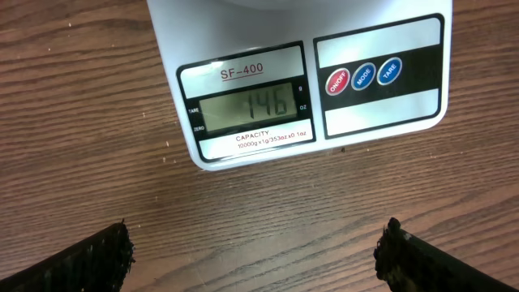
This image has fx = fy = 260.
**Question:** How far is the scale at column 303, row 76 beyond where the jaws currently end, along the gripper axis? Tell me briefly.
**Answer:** 7.4 cm from the fingertips.

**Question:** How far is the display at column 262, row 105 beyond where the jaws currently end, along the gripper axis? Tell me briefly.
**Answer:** 7.1 cm from the fingertips.

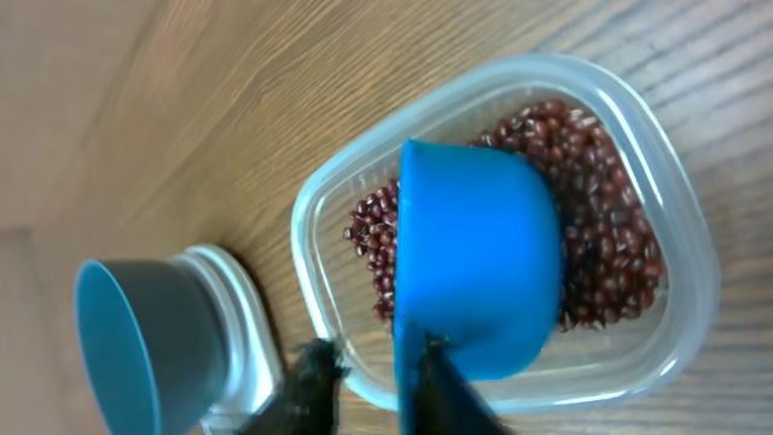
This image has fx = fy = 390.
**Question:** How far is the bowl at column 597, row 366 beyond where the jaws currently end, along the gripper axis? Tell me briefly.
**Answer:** 2.4 cm from the fingertips.

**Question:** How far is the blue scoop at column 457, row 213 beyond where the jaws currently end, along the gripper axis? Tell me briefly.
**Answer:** 3.6 cm from the fingertips.

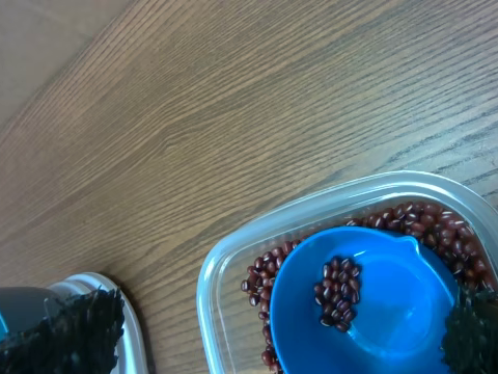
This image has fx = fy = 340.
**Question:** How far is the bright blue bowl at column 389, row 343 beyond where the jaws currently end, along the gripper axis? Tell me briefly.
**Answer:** 5.6 cm from the fingertips.

